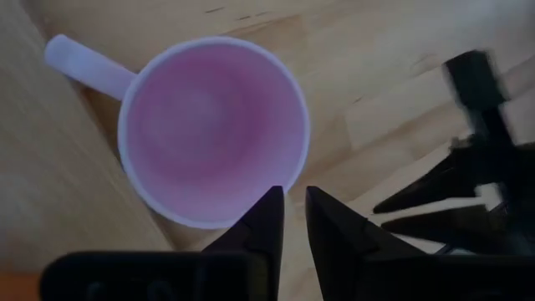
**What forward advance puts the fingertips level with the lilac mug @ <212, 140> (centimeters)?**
9.5 cm

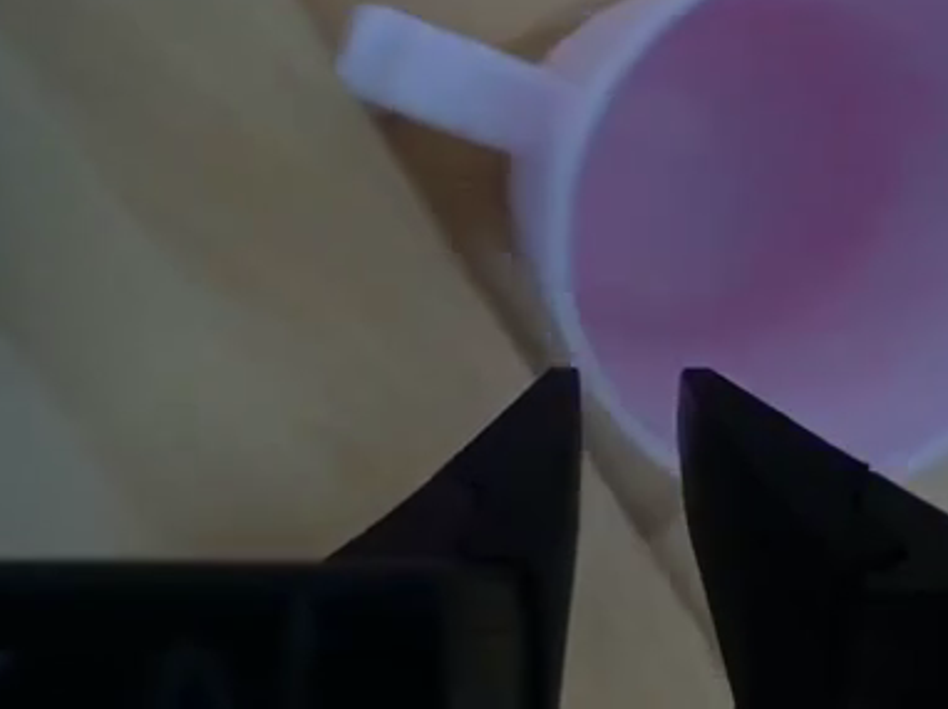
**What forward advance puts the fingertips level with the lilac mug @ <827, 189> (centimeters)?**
8.4 cm

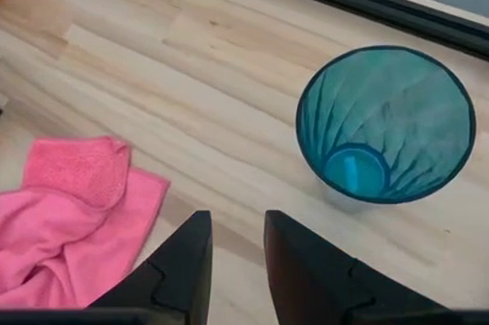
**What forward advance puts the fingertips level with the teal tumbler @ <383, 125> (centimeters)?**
20.9 cm

